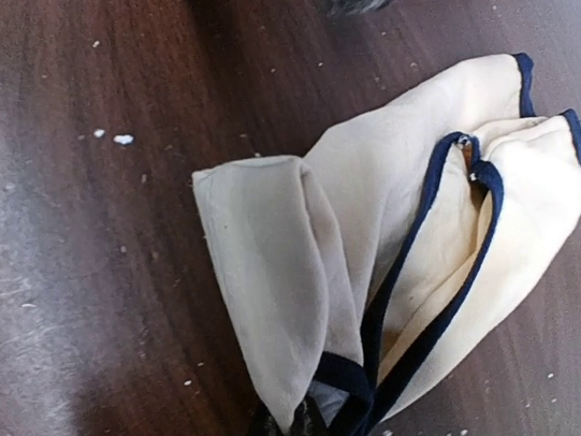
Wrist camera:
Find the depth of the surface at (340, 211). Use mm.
95 millimetres
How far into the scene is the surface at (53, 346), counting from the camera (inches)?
3.0 inches
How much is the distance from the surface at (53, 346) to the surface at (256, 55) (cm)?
10.4 centimetres
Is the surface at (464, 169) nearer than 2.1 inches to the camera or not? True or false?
False
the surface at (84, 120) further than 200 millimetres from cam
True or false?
False
